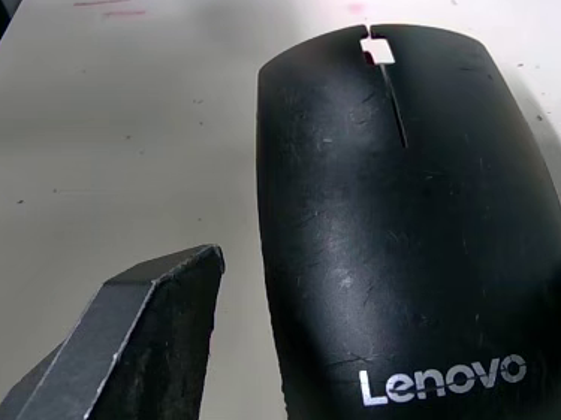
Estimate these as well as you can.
Q: Pixel (72, 172) is less than 35 cm from camera, true?
A: Yes
Q: What distance is pixel (304, 286) from the camera at? A rough figure will do. Tell me briefly.
A: Around 10 cm.
Q: I need to know which is nearer the camera, pixel (443, 47) or pixel (195, 410). Tell me briefly.
A: Pixel (195, 410), it seems.
Q: What's the range from the camera to pixel (377, 384)? A rough figure will do. Tell me briefly.
A: Somewhere near 9 cm.
Q: How much distance lies between pixel (304, 286) and pixel (195, 410), point to point? A rough figure will do. Tell me briefly.
A: Somewhere around 3 cm.
Q: From this vantage point, how far off is pixel (457, 350)? A rough figure will do. Tell me briefly.
A: Close to 9 cm.
